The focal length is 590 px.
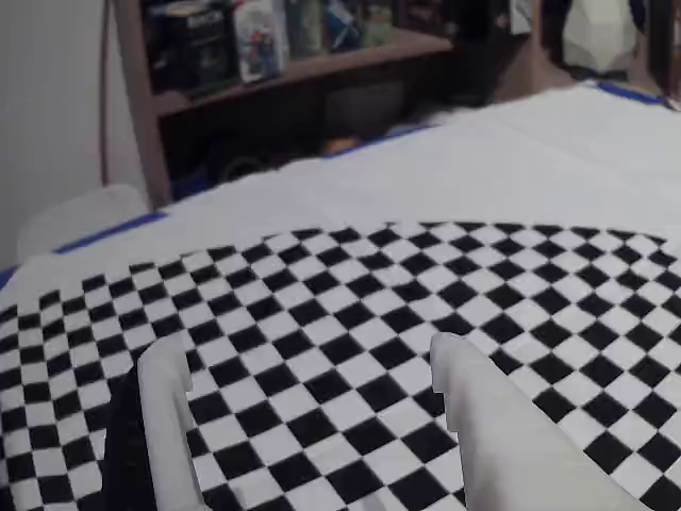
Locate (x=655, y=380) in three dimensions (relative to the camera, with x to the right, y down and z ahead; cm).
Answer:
(14.7, 7.0, 27.6)

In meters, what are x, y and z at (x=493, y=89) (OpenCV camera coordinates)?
(0.268, -0.391, 1.350)

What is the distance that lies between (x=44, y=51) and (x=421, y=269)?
3.205ft

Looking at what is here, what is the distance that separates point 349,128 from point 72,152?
66.7 cm

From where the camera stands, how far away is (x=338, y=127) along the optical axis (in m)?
1.368

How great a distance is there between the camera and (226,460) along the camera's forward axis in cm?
25.7

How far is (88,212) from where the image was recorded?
3.325ft

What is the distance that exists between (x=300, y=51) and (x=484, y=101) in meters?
0.576

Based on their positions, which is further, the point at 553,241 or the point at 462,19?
the point at 462,19

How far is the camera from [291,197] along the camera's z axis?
0.486 metres

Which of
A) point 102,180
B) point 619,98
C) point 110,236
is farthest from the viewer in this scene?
point 102,180

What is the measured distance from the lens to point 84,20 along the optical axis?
93.9 centimetres

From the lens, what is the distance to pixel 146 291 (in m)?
0.383

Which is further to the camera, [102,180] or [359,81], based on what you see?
[359,81]

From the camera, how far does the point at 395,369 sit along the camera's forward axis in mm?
306

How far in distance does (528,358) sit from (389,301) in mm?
95

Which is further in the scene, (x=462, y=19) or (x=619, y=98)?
(x=462, y=19)

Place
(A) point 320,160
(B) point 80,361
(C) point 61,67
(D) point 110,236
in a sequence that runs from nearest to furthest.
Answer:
(B) point 80,361 → (D) point 110,236 → (A) point 320,160 → (C) point 61,67

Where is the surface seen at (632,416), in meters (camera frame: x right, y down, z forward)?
(0.126, 0.083, 0.258)

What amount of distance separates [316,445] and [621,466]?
0.146 m

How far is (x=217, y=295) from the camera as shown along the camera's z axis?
1.226 feet

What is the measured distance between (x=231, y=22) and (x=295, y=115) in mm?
488

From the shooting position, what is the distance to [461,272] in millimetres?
378
